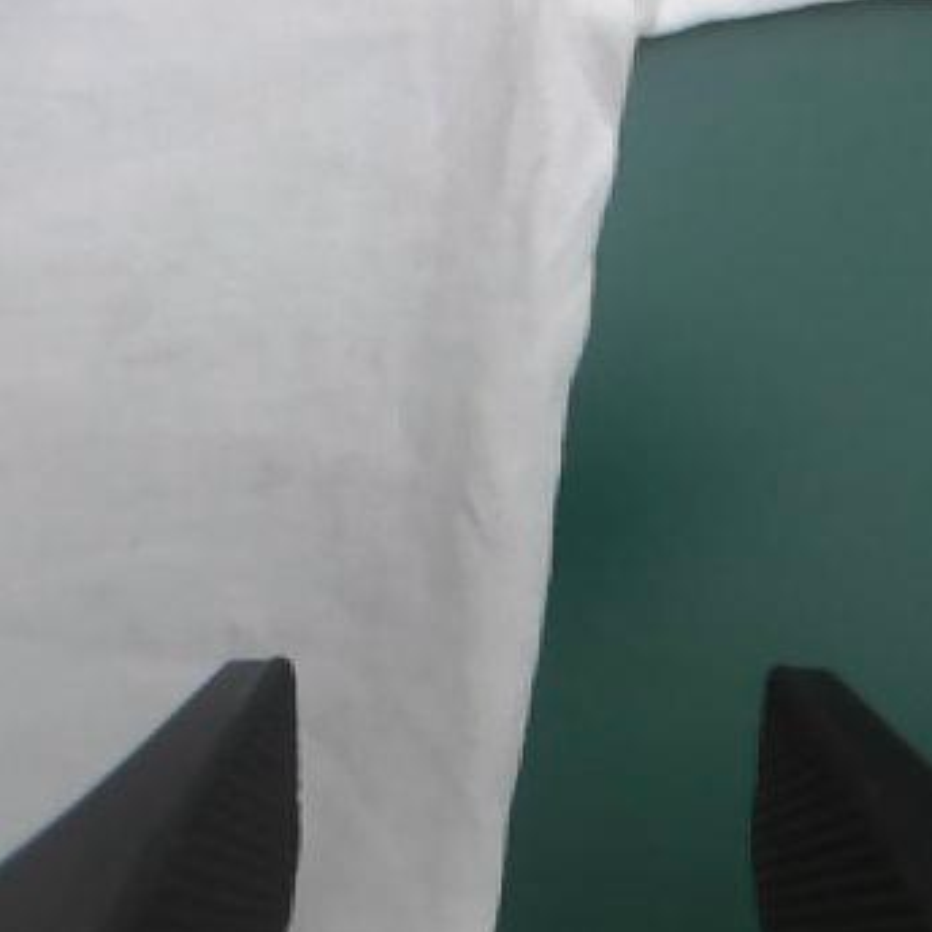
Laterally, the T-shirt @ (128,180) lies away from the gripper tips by 1.9 in left.
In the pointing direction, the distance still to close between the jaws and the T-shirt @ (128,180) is 2.2 in.
